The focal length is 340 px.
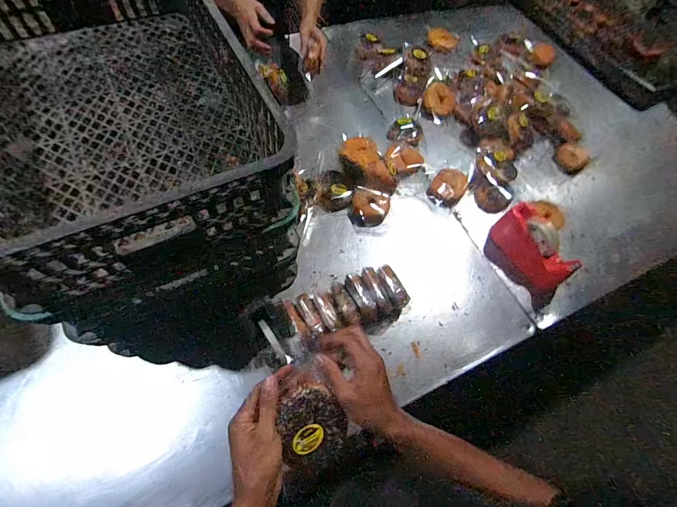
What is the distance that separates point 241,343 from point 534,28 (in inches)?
53.39

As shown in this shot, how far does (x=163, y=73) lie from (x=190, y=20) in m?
0.153

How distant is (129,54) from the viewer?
0.667 meters

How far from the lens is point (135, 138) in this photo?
22.96 inches

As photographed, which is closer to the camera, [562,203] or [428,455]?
[428,455]

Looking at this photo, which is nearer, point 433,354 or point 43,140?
point 43,140

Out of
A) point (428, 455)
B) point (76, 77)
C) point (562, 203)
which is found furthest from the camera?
point (562, 203)

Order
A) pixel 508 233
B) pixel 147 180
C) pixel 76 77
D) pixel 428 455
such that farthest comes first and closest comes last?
pixel 508 233 → pixel 76 77 → pixel 147 180 → pixel 428 455

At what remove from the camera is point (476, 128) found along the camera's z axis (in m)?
0.976

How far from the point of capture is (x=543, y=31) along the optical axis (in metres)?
1.154

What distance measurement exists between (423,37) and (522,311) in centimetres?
97.5

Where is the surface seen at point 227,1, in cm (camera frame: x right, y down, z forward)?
(-27.6, -62.7, 85.2)

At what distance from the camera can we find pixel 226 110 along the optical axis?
24.36 inches

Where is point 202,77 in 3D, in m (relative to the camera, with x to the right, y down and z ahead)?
(-0.260, -0.338, 0.656)

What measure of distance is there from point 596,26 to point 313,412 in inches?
51.92

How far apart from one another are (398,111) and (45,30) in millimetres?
828

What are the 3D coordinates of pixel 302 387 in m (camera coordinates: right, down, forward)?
(-0.045, 0.168, 0.431)

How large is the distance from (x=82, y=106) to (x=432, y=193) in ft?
2.488

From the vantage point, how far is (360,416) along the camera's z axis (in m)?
0.438

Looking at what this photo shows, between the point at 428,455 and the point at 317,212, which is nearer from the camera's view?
the point at 428,455

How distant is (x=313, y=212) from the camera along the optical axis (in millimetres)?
843

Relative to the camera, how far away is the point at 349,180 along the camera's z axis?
84.4 cm

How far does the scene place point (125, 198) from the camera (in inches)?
20.58
